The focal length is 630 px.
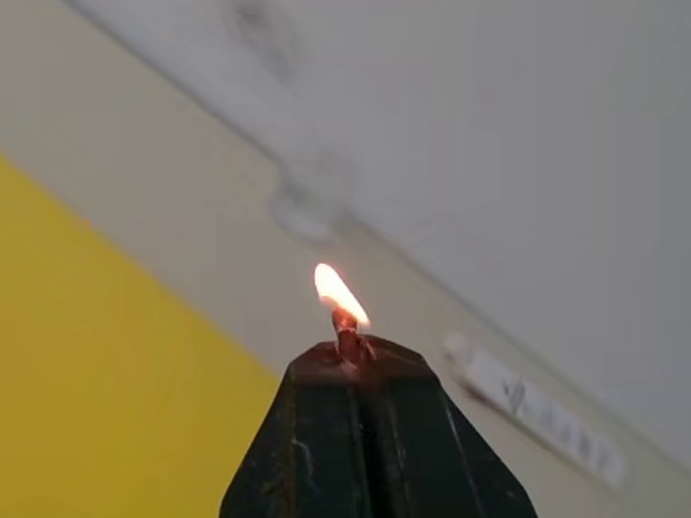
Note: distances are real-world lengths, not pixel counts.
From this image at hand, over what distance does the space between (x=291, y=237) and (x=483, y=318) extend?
0.713ft

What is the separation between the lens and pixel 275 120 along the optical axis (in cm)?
63.8

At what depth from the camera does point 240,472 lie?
66 mm

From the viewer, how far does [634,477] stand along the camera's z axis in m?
0.58

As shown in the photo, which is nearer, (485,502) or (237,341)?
(485,502)

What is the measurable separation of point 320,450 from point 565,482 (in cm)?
51.6

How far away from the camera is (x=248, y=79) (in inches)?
24.92

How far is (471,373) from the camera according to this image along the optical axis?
0.55 metres

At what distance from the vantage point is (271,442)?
0.07 m

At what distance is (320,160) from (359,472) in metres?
0.59

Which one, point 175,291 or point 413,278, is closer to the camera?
point 175,291

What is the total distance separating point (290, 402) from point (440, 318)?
539 mm

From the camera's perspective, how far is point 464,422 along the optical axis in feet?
0.23

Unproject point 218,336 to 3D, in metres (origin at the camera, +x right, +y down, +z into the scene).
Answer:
(-0.085, 0.052, 0.413)

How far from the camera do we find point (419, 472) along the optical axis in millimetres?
64

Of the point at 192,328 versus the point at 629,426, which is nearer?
the point at 192,328

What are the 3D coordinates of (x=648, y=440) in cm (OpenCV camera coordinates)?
(30.1, 18.1, 63.6)
